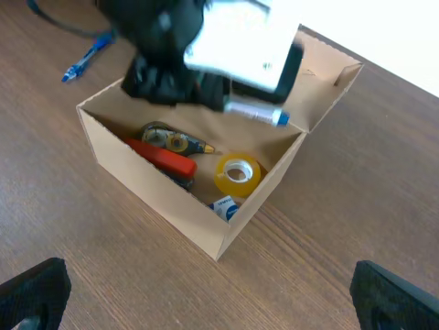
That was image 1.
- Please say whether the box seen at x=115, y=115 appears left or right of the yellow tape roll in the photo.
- Left.
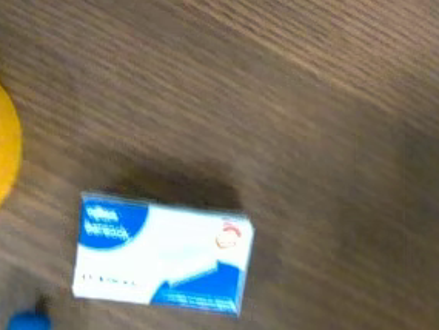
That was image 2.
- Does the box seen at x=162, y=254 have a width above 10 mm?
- Yes.
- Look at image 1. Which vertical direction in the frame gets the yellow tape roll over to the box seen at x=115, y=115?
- Up.
